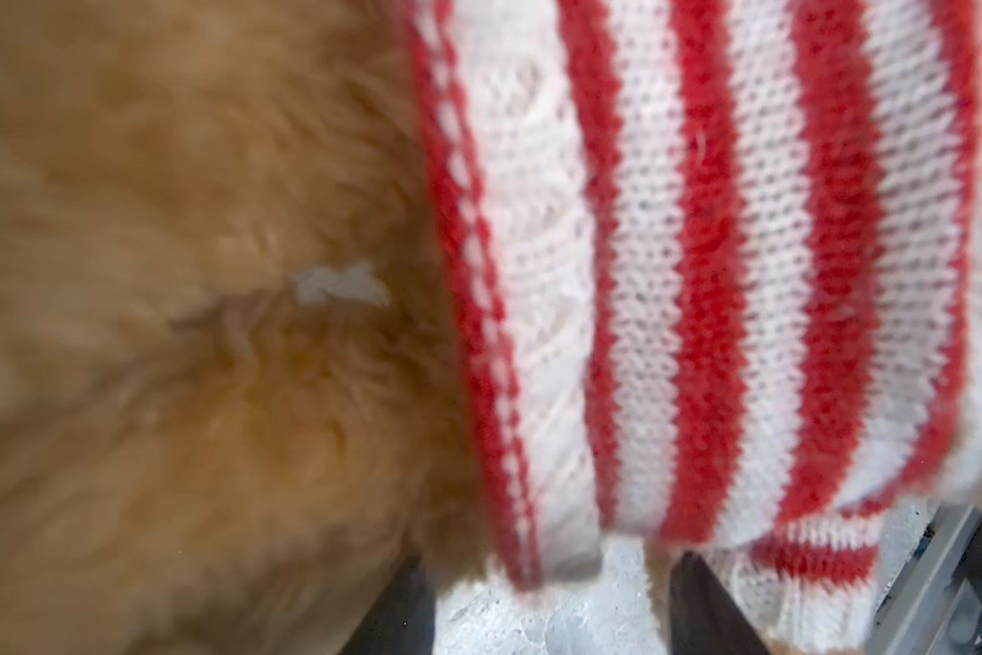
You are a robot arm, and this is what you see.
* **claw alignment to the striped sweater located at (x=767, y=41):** right by 2.4 cm / up by 8.0 cm
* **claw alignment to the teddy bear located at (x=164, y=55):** left by 3.5 cm / up by 8.0 cm
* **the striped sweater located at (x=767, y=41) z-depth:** 6.2 cm
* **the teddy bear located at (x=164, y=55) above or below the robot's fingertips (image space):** above
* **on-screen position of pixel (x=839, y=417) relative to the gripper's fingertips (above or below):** above
